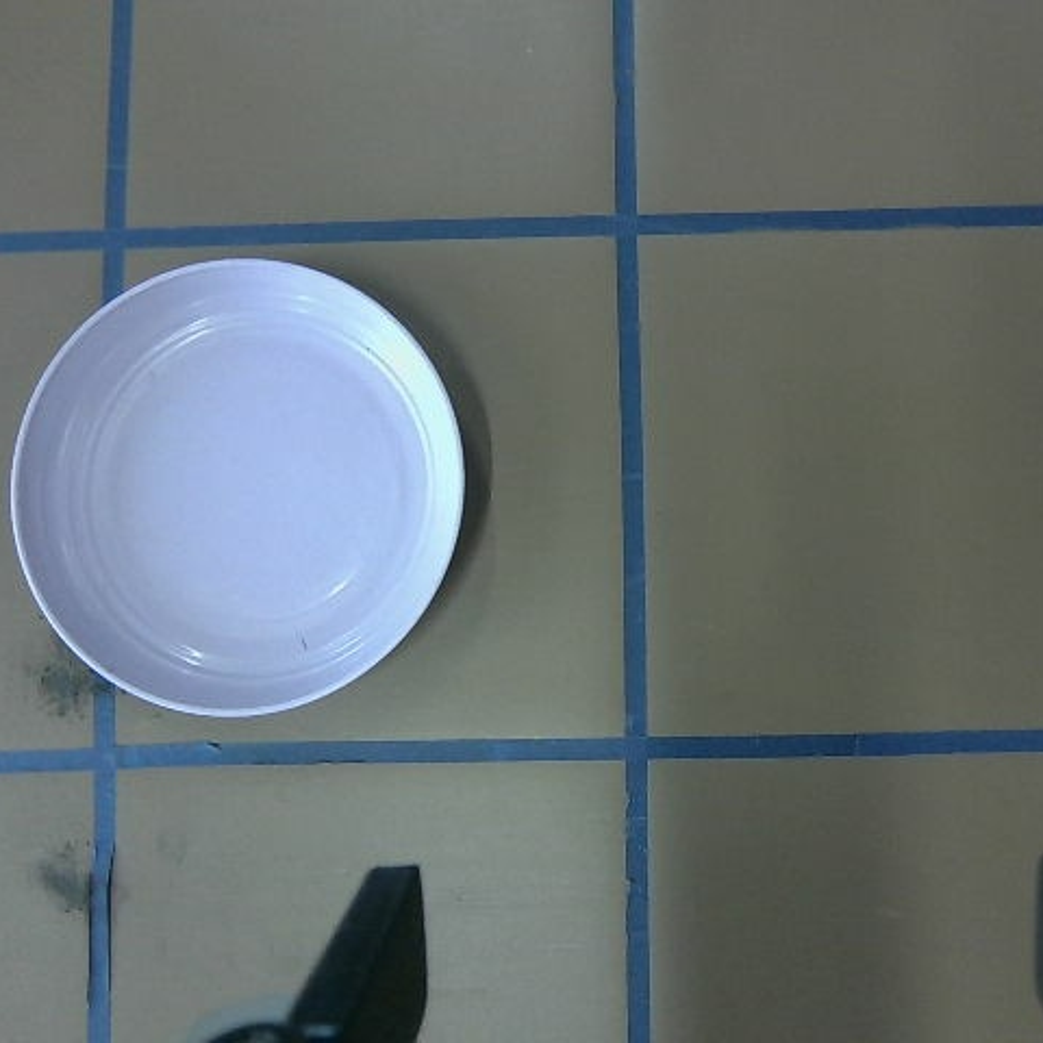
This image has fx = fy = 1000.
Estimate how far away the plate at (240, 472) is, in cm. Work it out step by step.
Real size ≈ 19.8 cm
Opposite edges: (236, 261), (236, 715)
Size in the image = 715 − 261 = 454 px
Depth = focal length × real size ÷ size in the image = 1000 × 19.8 ÷ 454 = 43.6 cm
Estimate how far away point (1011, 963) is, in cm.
43.5
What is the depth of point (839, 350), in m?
0.455
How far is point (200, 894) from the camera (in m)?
0.445
